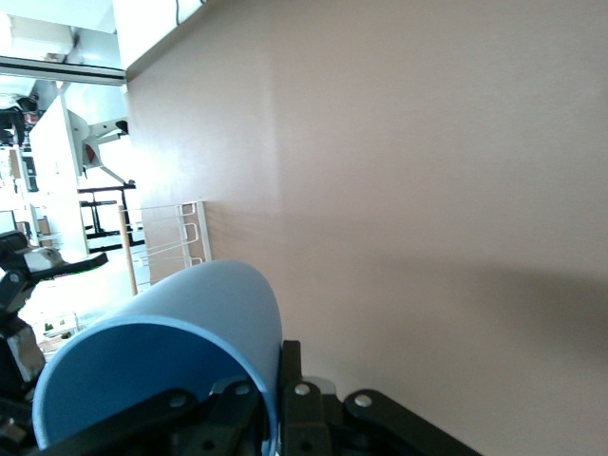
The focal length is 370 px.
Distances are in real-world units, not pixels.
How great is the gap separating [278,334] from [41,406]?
0.086 m

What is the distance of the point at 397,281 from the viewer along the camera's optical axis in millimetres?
504

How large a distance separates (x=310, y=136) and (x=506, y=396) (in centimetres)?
43.7

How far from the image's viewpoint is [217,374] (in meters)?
0.194

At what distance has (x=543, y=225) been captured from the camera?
1.178ft

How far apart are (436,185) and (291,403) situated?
1.242 feet

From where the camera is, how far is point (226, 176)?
0.787 m

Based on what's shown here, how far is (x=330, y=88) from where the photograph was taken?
0.534m

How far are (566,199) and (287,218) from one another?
0.423 metres

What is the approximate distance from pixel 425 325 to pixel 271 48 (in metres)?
0.498

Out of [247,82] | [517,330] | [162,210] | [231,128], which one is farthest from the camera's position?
[162,210]

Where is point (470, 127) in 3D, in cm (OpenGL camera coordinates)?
(17.8, 11.0, -39.6)

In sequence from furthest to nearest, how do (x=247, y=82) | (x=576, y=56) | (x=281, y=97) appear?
1. (x=247, y=82)
2. (x=281, y=97)
3. (x=576, y=56)

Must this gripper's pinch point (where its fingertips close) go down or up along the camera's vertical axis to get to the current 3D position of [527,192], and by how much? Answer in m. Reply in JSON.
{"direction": "up", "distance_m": 0.097}

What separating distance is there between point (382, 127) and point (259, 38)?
12.01 inches

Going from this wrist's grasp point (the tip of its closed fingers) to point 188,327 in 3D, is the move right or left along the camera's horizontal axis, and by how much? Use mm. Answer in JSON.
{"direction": "left", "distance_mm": 25}

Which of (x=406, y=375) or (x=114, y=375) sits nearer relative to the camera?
(x=114, y=375)

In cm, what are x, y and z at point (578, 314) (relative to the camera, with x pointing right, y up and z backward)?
(26.2, -8.2, -35.1)

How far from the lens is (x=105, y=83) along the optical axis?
3.800 feet

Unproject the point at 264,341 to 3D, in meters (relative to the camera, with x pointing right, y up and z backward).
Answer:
(-0.015, -0.041, -0.135)

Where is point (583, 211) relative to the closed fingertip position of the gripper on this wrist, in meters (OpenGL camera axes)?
(0.265, 0.076, -0.170)

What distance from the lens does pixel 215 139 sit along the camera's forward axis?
0.794 m

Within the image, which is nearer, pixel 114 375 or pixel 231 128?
pixel 114 375

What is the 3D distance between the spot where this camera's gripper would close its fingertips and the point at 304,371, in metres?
0.577

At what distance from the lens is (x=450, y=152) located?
41.7cm

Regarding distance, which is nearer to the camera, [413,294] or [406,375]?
[413,294]

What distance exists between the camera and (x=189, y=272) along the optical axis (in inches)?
6.18
